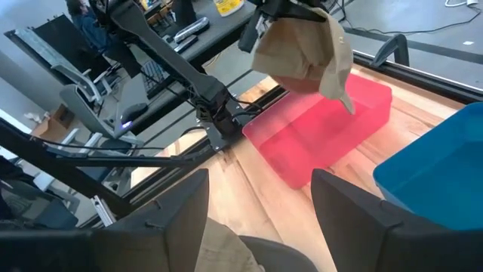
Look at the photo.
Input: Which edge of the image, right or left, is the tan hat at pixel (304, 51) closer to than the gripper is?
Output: right
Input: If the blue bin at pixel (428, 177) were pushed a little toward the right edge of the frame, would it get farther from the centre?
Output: yes
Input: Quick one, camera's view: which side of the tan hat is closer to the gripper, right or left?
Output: left
